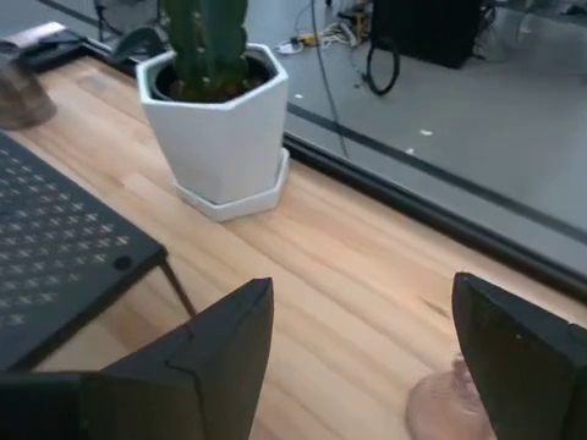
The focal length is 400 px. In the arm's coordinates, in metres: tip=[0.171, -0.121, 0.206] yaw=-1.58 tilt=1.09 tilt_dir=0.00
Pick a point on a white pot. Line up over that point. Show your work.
White pot: at (219, 138)
Spot straight below the gripper: below the picture
Error right in the picture ≈ -0.109 m
Error up in the picture ≈ 0.228 m
Picture right, in the arm's axes = (cos(yaw), sin(yaw)) = (cos(-1.58), sin(-1.58)) = (-0.009, -1.000)
Picture up, in the arm's axes = (-sin(yaw), cos(yaw)) = (1.000, -0.009)
Move = error right · picture right + error up · picture up = -0.109 · (-0.009, -1.000) + 0.228 · (1.000, -0.009) = (0.229, 0.107) m
Goal = tip + move = (0.171, -0.121) + (0.229, 0.107) = (0.400, -0.014) m
Distance to move = √(0.229² + 0.107²) = 0.253 m
Lined up before moving (within 0.02 m)? 0.253 ≥ 0.02, so no
